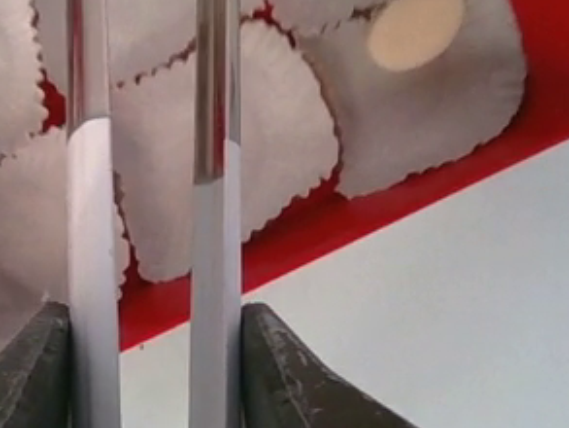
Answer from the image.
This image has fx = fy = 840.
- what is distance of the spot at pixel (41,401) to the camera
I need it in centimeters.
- The spot at pixel (41,401) sits about 9.8 centimeters away.
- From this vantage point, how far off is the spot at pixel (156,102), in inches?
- It's about 11.7 inches away.
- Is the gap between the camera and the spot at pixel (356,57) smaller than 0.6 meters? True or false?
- true
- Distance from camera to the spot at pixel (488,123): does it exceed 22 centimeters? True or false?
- true
